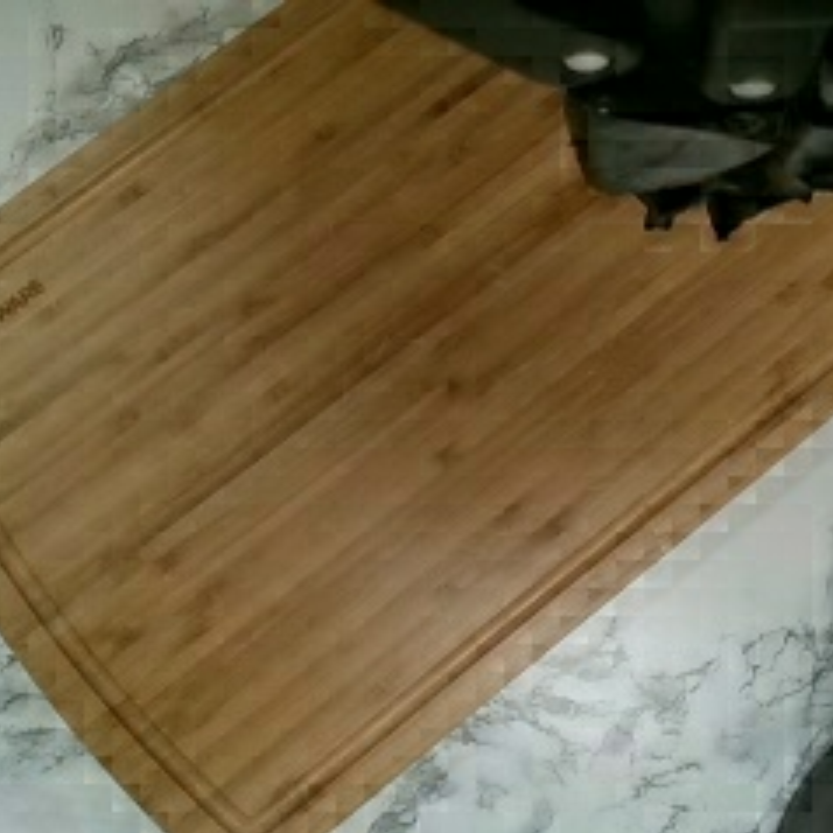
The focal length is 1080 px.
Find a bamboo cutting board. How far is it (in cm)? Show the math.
Pixel: (397, 404)
Edges: (182, 75), (610, 593)
Span in the image = √((610 − 182)² + (593 − 75)²) = 672 px
Real span ≈ 29.4 cm
Distance from the camera = focal length × real span / span in the image = 1080 × 29.4 / 672 = 47.2 cm
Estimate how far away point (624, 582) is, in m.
0.44
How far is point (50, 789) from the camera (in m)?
0.44
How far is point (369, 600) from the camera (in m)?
0.44
